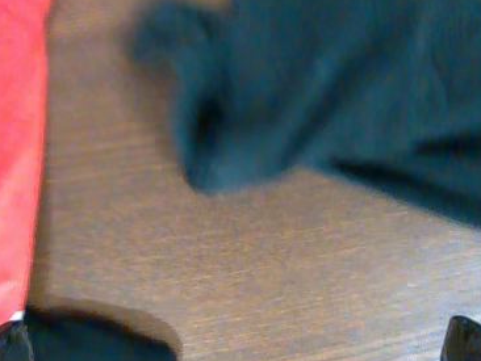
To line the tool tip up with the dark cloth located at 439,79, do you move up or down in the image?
Up, in the camera frame.

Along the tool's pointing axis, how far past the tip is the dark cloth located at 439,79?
The dark cloth located at 439,79 is 21.3 cm ahead.

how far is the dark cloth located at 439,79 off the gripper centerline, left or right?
Approximately 13.1 cm right.

